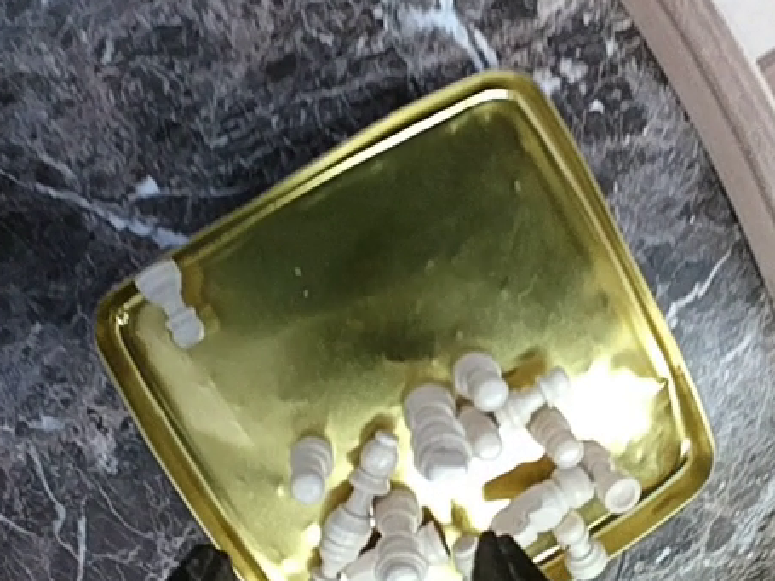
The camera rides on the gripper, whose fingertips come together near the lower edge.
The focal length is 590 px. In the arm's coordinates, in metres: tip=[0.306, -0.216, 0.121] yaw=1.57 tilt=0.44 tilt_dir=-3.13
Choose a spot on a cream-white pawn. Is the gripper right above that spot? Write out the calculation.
Cream-white pawn: pixel (312, 452)
Spot straight below the gripper: (354, 420)
Offset right in the picture ≈ -0.015 m
Offset up in the picture ≈ -0.010 m
Picture right, in the arm's axes = (cos(yaw), sin(yaw)) = (cos(1.57), sin(1.57)) = (0.001, 1.000)
Picture up, in the arm's axes = (-sin(yaw), cos(yaw)) = (-1.000, 0.001)
Move = offset right · picture right + offset up · picture up = -0.015 · (0.001, 1.000) + (-0.010) · (-1.000, 0.001) = (0.010, -0.015) m
Goal = tip + move = (0.306, -0.216) + (0.010, -0.015) = (0.316, -0.231) m
Length of the move = √(0.010² + (-0.015)²) = 0.018 m
Lined up (within 0.02 m)? 0.018 < 0.02, so yes
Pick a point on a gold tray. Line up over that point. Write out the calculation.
Gold tray: pixel (448, 234)
Spot straight below the gripper: (354, 420)
Offset right in the picture ≈ 0.032 m
Offset up in the picture ≈ 0.064 m
Picture right, in the arm's axes = (cos(yaw), sin(yaw)) = (cos(1.57), sin(1.57)) = (0.001, 1.000)
Picture up, in the arm's axes = (-sin(yaw), cos(yaw)) = (-1.000, 0.001)
Move = offset right · picture right + offset up · picture up = 0.032 · (0.001, 1.000) + 0.064 · (-1.000, 0.001) = (-0.064, 0.032) m
Goal = tip + move = (0.306, -0.216) + (-0.064, 0.032) = (0.242, -0.184) m
Length of the move = √((-0.064)² + 0.032²) = 0.072 m
Lined up before the move (within 0.02 m)? 0.072 ≥ 0.02, so no
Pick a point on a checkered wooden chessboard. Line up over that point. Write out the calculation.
Checkered wooden chessboard: pixel (767, 7)
Spot straight below the gripper: (354, 420)
Offset right in the picture ≈ 0.159 m
Offset up in the picture ≈ 0.147 m
Picture right, in the arm's axes = (cos(yaw), sin(yaw)) = (cos(1.57), sin(1.57)) = (0.001, 1.000)
Picture up, in the arm's axes = (-sin(yaw), cos(yaw)) = (-1.000, 0.001)
Move = offset right · picture right + offset up · picture up = 0.159 · (0.001, 1.000) + 0.147 · (-1.000, 0.001) = (-0.147, 0.159) m
Goal = tip + move = (0.306, -0.216) + (-0.147, 0.159) = (0.159, -0.057) m
Length of the move = √((-0.147)² + 0.159²) = 0.217 m
Lined up before the move (within 0.02 m)? 0.217 ≥ 0.02, so no
